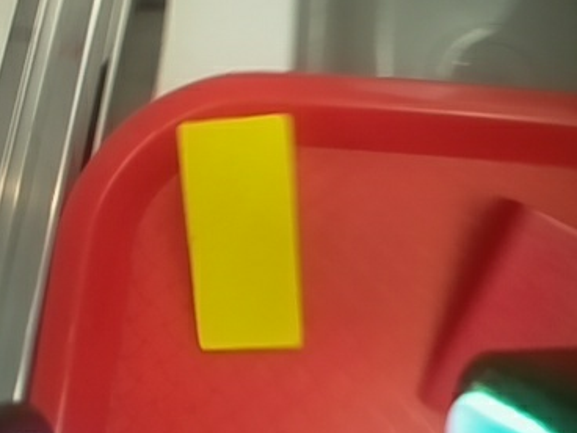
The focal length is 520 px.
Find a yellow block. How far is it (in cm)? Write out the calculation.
Pixel: (243, 229)
Endpoints: (234, 118), (249, 348)
Span in pixels = √((249 − 234)² + (348 − 118)²) = 230 px
Actual span ≈ 6.4 cm
Depth = focal length × actual span / span in pixels = 520 × 6.4 / 230 = 14.5 cm
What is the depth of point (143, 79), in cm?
16.8
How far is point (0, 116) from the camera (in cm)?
15.9
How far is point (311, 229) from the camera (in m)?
0.156
